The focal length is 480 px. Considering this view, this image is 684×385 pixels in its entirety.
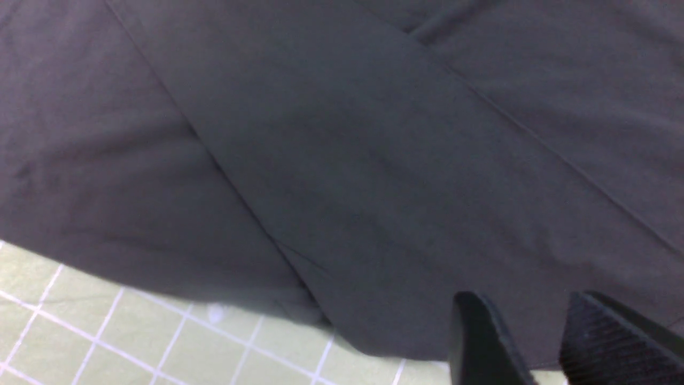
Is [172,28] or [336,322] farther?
[172,28]

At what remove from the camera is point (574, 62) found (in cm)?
36.2

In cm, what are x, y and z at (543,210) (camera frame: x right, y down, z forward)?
(13.3, 0.7, 33.9)

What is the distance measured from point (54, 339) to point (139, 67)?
20.4cm

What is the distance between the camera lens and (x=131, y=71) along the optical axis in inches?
14.54

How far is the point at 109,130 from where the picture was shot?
0.360 m

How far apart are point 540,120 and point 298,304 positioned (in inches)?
8.54

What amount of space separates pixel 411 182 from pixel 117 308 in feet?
0.724

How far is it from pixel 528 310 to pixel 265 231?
7.31 inches

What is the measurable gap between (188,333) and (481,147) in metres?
0.241

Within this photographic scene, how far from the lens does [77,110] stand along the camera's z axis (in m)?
0.365

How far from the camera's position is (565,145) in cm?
34.8

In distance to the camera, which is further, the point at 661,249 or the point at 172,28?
the point at 172,28

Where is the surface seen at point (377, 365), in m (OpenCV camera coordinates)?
(0.016, 0.107, 0.318)

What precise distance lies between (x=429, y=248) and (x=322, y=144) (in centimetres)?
10.7

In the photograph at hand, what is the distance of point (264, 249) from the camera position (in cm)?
33.7

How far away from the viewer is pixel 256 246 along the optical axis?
1.107ft

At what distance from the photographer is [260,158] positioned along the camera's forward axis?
350 mm

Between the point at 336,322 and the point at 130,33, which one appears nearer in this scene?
the point at 336,322

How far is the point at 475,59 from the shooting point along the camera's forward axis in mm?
363

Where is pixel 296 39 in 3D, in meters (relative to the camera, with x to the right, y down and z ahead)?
(-0.042, -0.124, 0.370)
